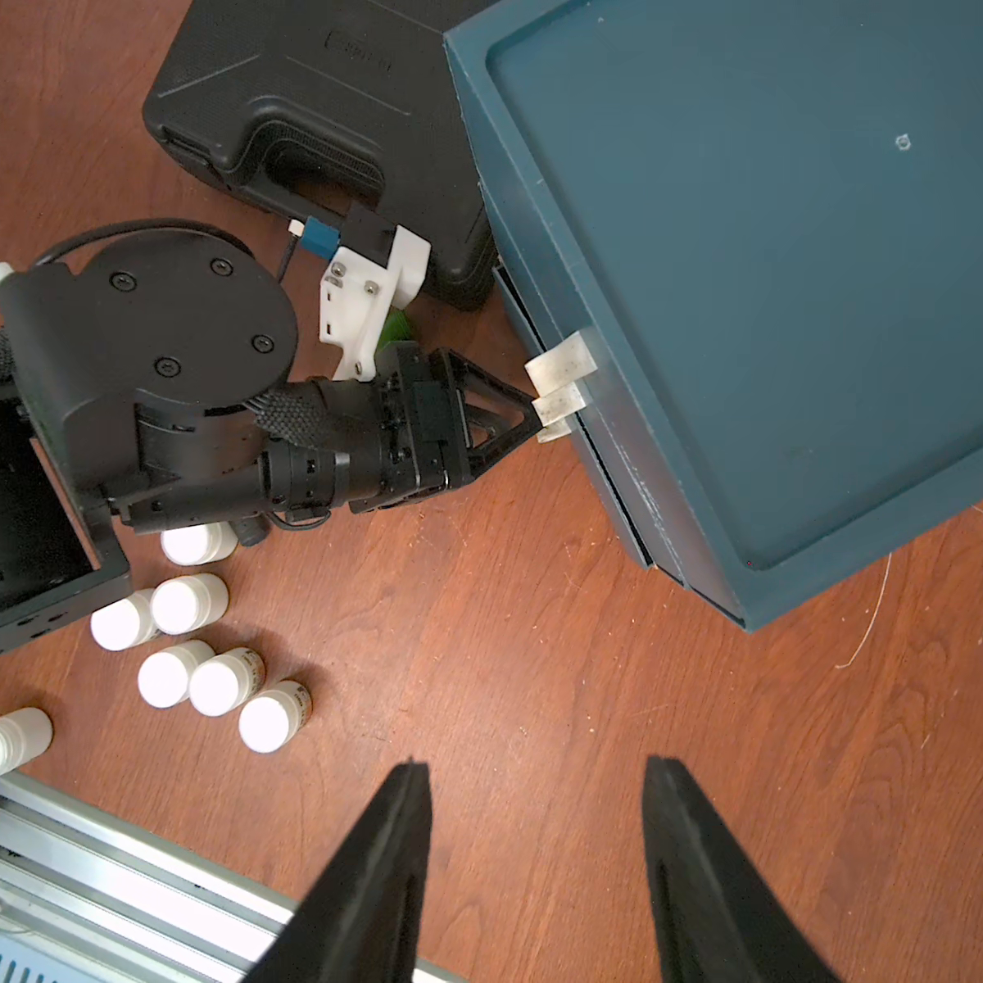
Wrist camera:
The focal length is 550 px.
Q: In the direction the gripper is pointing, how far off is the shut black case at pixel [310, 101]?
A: roughly 13 in
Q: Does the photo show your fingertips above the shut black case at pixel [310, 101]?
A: no
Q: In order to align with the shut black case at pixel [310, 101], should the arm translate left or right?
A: left
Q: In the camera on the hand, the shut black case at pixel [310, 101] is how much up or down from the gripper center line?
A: up: 5 in
